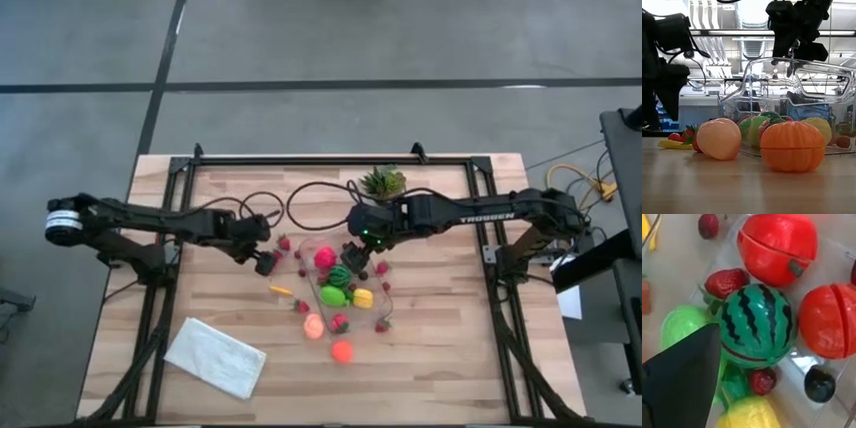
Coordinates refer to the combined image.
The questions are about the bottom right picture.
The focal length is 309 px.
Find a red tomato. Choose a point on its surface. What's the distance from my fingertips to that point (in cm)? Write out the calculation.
Where the fingertips would meet: at (809, 337), depth ≈ 10.9 cm
Red tomato: at (835, 320), depth ≈ 20.4 cm
Forward = object depth - fingertip depth = 20.4 - 10.9 = 9.5 cm
Right of the fingertips ≈ 2.6 cm
Down from the fingertips ≈ 0.5 cm
Straight-line distance = √(forward² + right² + down²) = √(9.5² + 2.6² + 0.5²) = 9.9 cm
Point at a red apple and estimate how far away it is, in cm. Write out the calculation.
Pixel: (776, 247)
Opposite edges: (739, 248), (816, 248)
Size in the image = 816 - 739 = 77 px
True size ≈ 5.8 cm
Distance = focal length × true size / size in the image = 309 × 5.8 / 77 = 23.3 cm
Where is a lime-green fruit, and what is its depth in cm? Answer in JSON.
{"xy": [684, 327], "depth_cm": 23.2}
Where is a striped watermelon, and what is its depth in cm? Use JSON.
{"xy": [756, 325], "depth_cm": 20.7}
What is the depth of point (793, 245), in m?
0.219
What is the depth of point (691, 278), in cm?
28.7
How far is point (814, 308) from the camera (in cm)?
21.1
